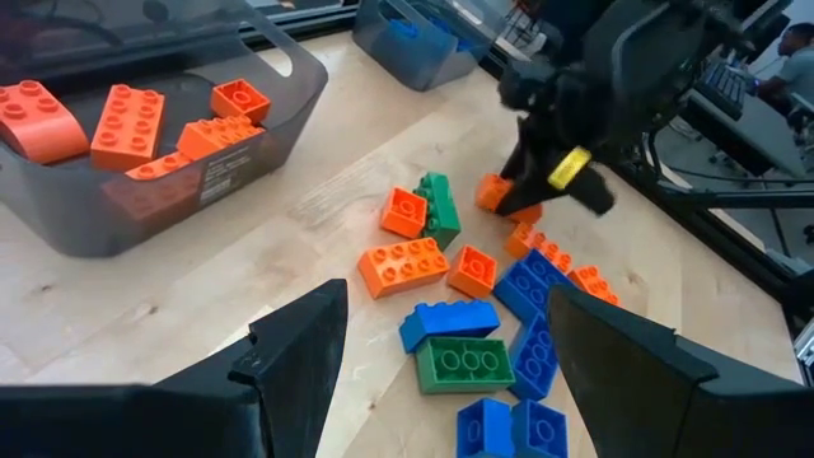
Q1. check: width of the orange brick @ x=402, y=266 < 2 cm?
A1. No.

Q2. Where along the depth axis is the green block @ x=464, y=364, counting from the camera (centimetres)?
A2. It's roughly 27.9 cm from the lens.

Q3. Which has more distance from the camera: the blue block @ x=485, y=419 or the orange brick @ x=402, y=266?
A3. The orange brick lies farther out.

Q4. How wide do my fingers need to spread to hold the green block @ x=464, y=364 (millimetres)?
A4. It measures about 35 mm.

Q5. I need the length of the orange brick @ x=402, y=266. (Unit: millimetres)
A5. I'd guess 65 mm.

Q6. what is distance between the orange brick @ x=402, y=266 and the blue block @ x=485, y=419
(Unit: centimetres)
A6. Looks like 11.7 cm.

